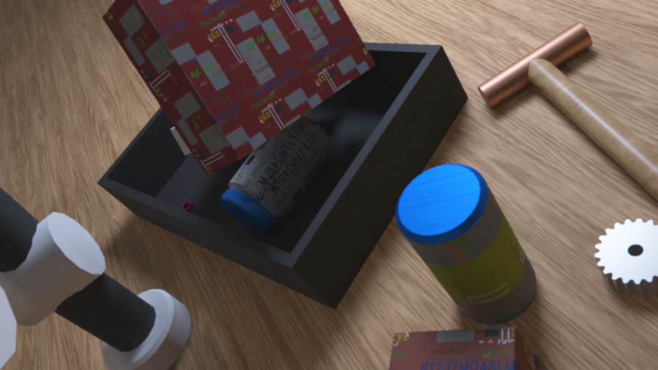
Q: Which object lies further away from the lens, the gear near 630,257 or the point at 590,118?
A: The point at 590,118
Q: between the hammer near 575,102 and the point at 378,89 which is further from camera
A: The point at 378,89
Q: depth of the point at 324,179 relative to the point at 161,14, how much more
Measure in cm.
A: Roughly 18 centimeters
Q: If I drew a straight line from the gear near 630,257 to the point at 378,89, how long would it be, in cm?
A: Roughly 35 centimeters
Q: Estimate how far from the lens the can near 466,242 is. Measure in cm.
A: Roughly 40 centimeters
Q: The hammer near 575,102 from the can near 466,242, distance, in cm?
A: Roughly 21 centimeters
